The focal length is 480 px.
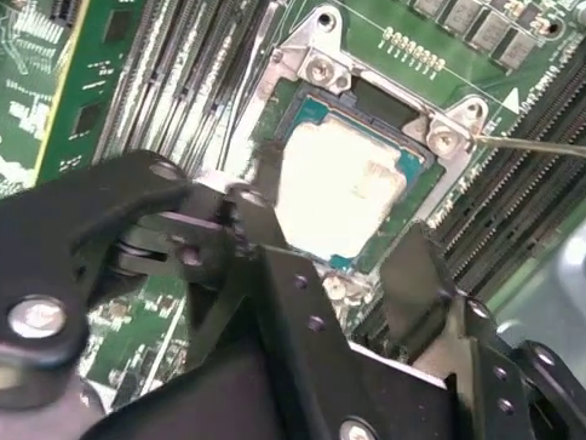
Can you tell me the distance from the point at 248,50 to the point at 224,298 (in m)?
0.09

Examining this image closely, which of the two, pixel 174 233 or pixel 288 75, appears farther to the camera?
pixel 288 75

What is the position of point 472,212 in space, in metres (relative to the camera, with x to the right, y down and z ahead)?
(0.065, -0.003, 0.170)

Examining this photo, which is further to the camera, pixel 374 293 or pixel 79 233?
pixel 374 293

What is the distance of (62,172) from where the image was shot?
152 mm

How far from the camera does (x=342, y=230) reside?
0.566 feet

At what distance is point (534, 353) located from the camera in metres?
0.11

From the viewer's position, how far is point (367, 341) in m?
0.20

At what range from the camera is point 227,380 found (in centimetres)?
6.8

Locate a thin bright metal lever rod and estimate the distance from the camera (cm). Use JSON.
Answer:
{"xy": [584, 152], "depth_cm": 11.2}

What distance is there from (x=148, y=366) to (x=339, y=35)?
0.17m

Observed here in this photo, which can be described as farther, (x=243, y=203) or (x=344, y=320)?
(x=344, y=320)

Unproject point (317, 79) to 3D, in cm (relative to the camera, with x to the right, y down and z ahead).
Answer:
(0.8, -4.3, 14.9)

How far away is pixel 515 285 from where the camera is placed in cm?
18.9

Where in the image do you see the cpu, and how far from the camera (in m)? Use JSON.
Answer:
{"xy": [335, 183], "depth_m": 0.163}

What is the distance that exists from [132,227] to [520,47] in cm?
12.1

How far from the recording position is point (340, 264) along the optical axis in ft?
0.59

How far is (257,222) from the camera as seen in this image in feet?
0.35

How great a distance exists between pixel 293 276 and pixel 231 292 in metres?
0.02
